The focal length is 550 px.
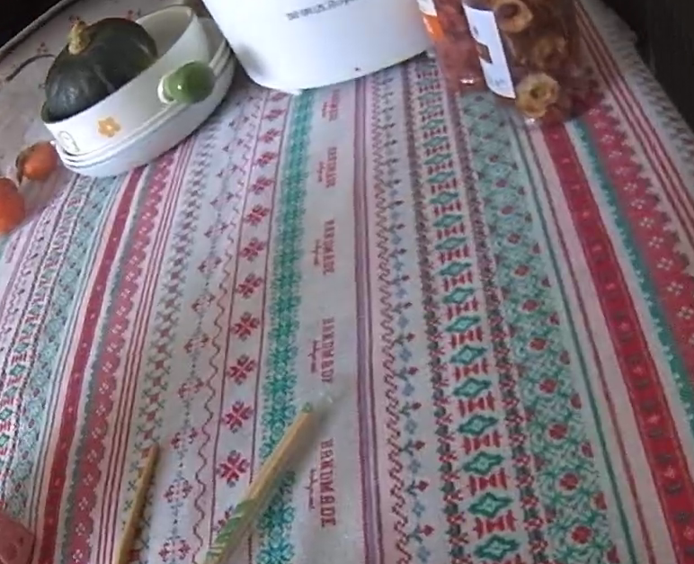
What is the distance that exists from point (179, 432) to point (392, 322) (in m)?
0.123

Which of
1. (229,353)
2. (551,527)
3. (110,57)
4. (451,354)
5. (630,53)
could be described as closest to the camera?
(551,527)

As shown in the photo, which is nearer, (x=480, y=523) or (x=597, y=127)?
(x=480, y=523)

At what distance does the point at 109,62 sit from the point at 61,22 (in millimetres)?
238

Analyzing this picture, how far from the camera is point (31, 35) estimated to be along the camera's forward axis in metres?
0.634

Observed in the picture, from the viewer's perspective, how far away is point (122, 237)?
1.556 ft

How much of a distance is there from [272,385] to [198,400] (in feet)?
0.149

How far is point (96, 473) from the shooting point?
1.103 ft

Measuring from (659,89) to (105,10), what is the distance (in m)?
0.588

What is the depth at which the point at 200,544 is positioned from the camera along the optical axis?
279mm

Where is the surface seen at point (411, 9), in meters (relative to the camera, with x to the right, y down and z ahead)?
(0.035, -0.185, 0.424)

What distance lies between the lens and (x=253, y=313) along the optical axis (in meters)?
0.363

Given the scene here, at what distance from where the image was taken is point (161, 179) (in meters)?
0.505

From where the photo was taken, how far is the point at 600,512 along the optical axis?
0.700ft

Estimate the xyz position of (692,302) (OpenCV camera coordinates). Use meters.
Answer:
(0.141, 0.005, 0.250)

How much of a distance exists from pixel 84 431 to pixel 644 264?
1.026 ft

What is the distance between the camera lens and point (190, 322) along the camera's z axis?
38.0 cm

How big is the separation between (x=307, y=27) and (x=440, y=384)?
0.895ft

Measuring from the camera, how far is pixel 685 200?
0.292 meters

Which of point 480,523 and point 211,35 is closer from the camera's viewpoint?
point 480,523

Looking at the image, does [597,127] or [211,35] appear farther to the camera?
[211,35]

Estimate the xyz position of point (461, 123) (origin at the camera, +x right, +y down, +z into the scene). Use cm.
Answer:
(6.7, -9.9, 40.1)

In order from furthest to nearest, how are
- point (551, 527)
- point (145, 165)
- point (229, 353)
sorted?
1. point (145, 165)
2. point (229, 353)
3. point (551, 527)
